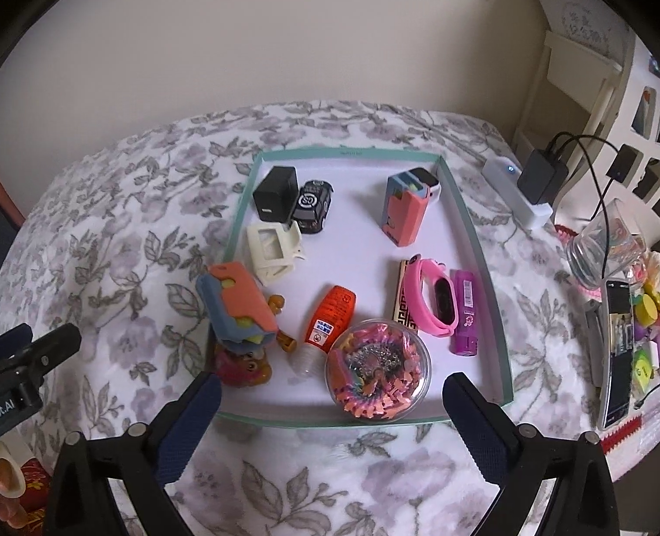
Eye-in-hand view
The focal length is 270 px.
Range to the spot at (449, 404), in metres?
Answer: Around 0.092 metres
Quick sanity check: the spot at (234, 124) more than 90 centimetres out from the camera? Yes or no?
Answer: No
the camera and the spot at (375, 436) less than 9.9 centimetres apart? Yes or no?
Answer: No
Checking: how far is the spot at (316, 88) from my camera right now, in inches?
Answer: Around 17.9 inches
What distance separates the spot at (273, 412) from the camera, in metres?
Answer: Around 0.178 metres
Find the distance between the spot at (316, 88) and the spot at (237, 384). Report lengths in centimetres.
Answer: Around 53.1 centimetres
